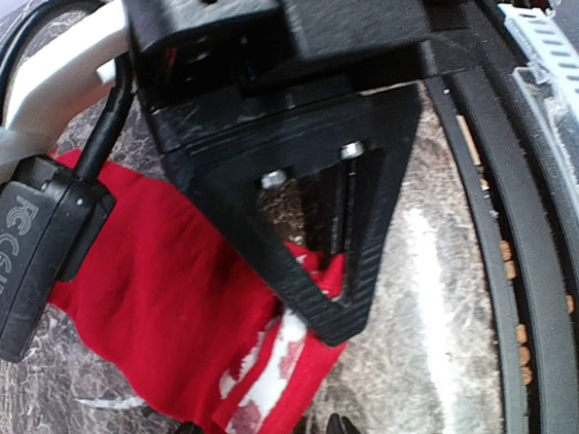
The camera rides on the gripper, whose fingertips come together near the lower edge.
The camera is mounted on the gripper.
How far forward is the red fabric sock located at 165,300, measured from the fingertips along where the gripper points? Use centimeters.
5.3 cm
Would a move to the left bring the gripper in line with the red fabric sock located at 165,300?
yes
